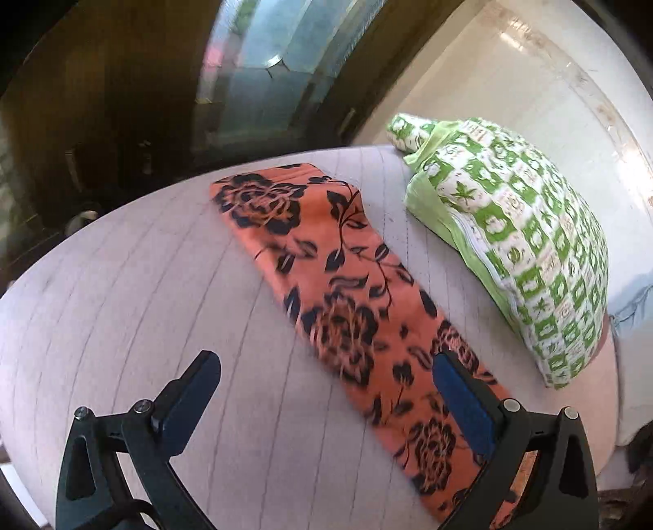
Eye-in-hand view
Compute the norm of the vector from point (183, 383) to the pale striped mattress @ (123, 285). I need it in mm. Number only.

92

Tell me the distance from the viewpoint to the pale striped mattress @ (123, 285). I need it in mm. Number only.

118

Determine the distance from point (383, 76) to point (450, 388). I need it in mm. Number only.

862

How far is point (207, 152) from me, looking through this camera in mm? Number only.

524

Estimate the distance that separates point (353, 204) and point (287, 480). I need it in mm. Number only.

212

How far is point (171, 106) to point (207, 152) in mm? Number only.

201

At what distance from the camera does point (171, 106) appear in mm? Number only.

324

